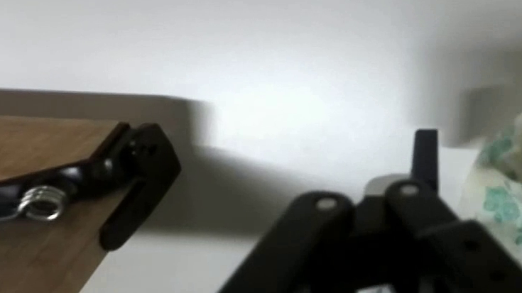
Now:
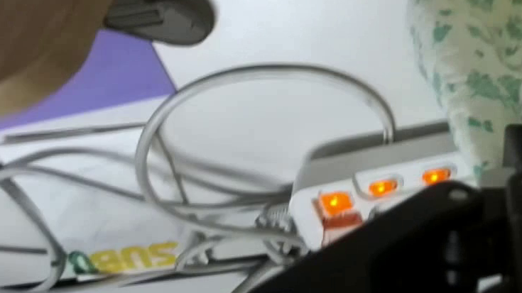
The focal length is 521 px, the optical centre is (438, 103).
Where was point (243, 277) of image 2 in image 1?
out of view
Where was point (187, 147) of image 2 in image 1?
out of view
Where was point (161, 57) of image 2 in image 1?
out of view
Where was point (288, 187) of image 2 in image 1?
out of view
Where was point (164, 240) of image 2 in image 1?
out of view
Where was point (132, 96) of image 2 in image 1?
out of view
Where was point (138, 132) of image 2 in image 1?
out of view
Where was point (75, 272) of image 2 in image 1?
out of view
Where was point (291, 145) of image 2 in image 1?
out of view
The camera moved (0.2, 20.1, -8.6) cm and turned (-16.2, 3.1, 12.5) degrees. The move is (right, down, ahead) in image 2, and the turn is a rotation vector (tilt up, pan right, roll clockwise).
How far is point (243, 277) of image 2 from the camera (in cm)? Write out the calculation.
Same point in image 1: out of view, so can't triangulate
Depth ≈ 51.5 cm
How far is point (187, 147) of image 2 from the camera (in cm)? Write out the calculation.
Same point in image 1: out of view, so can't triangulate
Depth ≈ 43.3 cm
